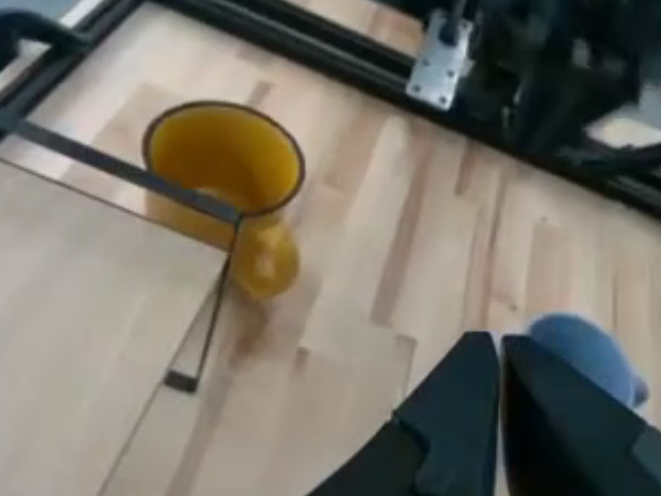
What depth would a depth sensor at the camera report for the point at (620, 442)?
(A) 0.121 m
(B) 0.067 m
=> B
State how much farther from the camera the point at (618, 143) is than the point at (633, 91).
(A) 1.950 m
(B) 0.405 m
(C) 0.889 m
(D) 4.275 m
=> B
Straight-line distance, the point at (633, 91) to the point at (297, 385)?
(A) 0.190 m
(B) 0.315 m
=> B
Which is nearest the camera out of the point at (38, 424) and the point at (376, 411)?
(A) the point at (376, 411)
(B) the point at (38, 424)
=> B
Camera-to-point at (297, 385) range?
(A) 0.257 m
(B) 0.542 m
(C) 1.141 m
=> B
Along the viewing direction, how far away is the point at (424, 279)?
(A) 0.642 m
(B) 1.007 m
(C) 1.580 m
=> A
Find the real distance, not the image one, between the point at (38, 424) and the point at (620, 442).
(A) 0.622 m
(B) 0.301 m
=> B
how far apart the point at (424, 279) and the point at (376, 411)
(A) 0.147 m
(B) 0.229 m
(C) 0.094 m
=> A
